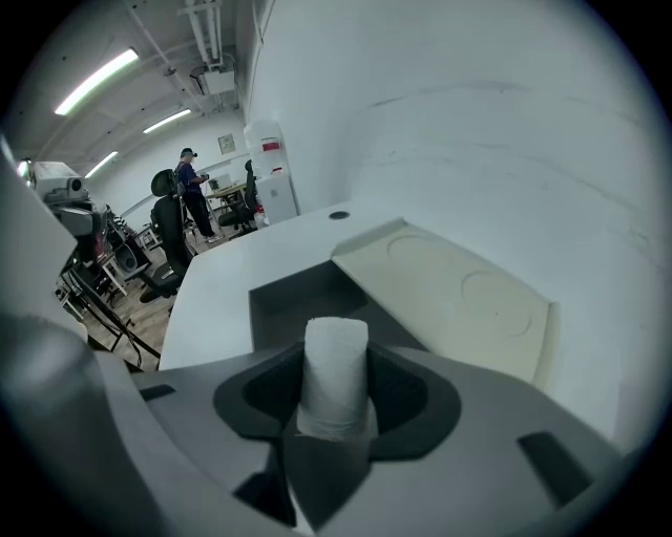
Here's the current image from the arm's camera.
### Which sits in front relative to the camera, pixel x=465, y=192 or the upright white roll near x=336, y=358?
The upright white roll near x=336, y=358.

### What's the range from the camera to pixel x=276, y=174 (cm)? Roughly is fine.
110 centimetres.

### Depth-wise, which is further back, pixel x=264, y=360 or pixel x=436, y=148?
Pixel x=436, y=148.

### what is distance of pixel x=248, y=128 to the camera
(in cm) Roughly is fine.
85 centimetres.

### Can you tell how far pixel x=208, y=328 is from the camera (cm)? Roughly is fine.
20 centimetres.

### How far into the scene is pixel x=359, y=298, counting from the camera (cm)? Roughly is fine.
21 centimetres.

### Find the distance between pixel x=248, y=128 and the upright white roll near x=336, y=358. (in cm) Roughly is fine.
145 centimetres.

